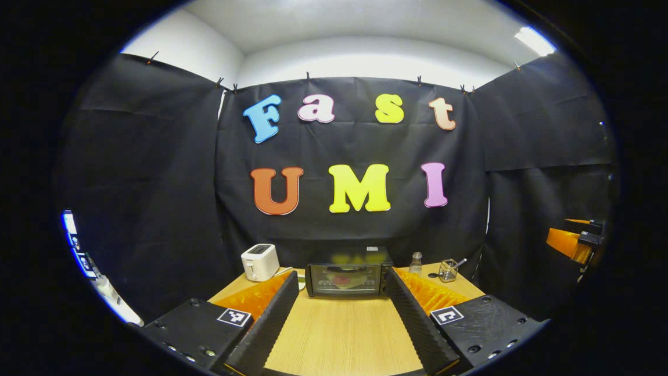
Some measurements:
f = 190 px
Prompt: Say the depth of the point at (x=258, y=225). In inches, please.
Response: 38.2 in

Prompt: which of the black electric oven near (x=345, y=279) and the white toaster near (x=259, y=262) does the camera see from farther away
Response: the white toaster

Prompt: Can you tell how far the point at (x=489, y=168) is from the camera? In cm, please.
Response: 88.3 cm

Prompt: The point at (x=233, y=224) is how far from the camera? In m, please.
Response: 0.970 m

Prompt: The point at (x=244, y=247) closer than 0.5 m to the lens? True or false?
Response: false

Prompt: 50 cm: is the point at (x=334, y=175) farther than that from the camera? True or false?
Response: true

